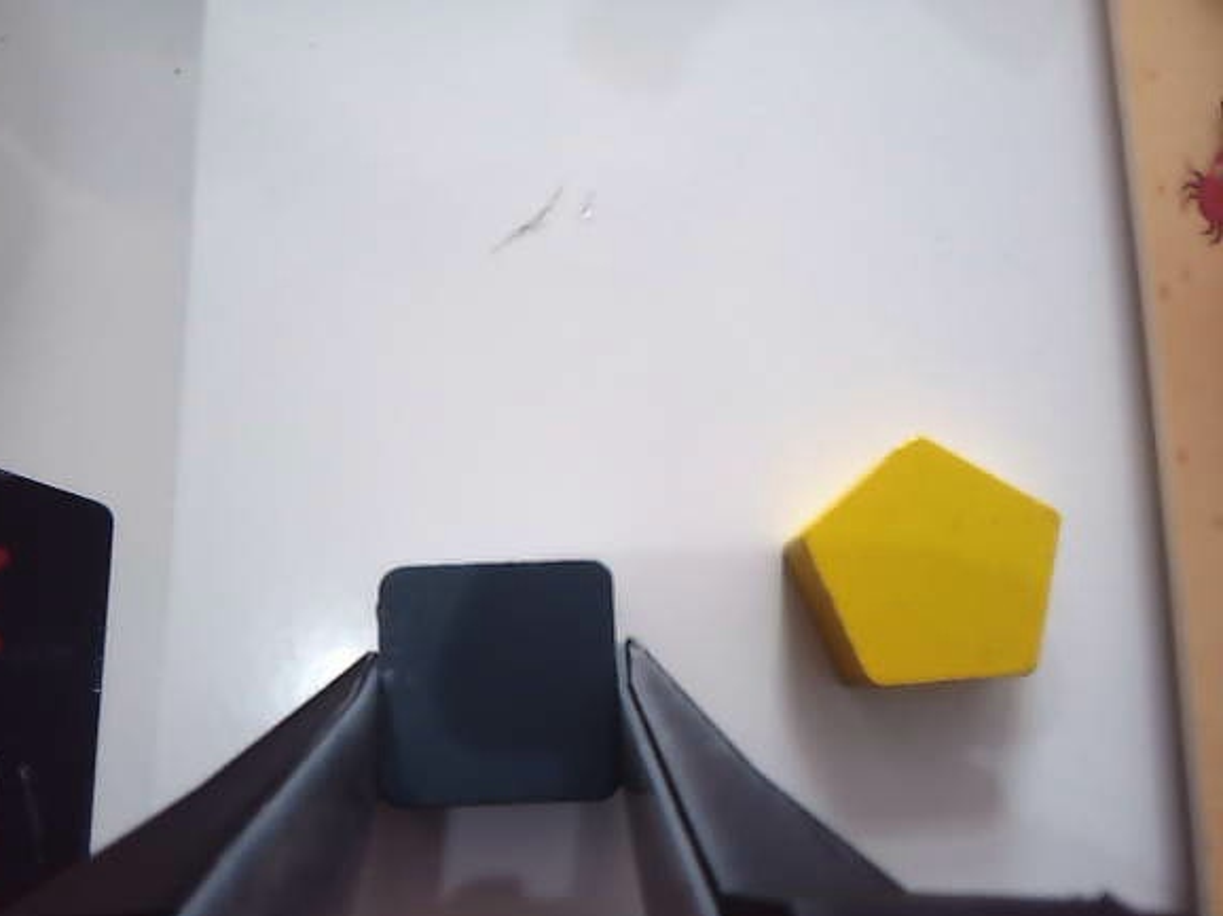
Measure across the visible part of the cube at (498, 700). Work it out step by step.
Real size ~ 3.1 cm
Opposite edges: (493, 563), (502, 804)
Size in pixels = sqrt((502 - 493)**2 + (804 - 563)**2) = 241 px
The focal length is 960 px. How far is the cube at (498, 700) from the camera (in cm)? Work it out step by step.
Distance = focal length * real size / size in pixels = 960 * 3.1 / 241 = 12.3 cm
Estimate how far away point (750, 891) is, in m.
0.067
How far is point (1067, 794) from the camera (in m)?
0.135
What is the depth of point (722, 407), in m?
0.148
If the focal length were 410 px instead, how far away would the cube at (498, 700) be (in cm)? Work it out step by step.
Distance = focal length * real size / size in pixels = 410 * 3.1 / 241 = 5.3 cm
